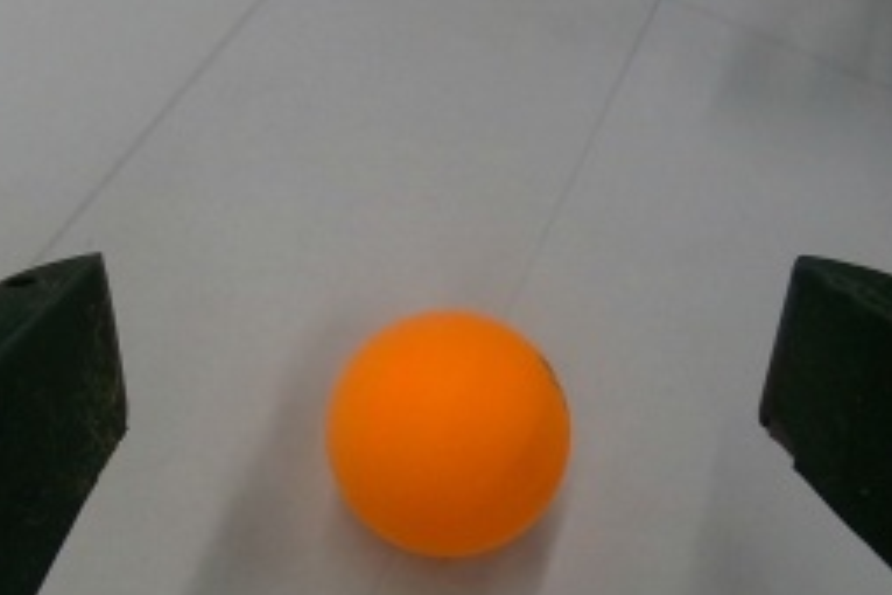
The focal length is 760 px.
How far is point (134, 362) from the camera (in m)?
0.149
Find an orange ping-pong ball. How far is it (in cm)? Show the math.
Position in the image: (449, 432)
Endpoints: (447, 313), (447, 558)
Apparent size = 558 - 313 = 245 px
True size ≈ 3.8 cm
Depth = focal length * true size / apparent size = 760 * 3.8 / 245 = 11.8 cm
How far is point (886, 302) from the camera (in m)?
0.080
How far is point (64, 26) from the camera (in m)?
0.185
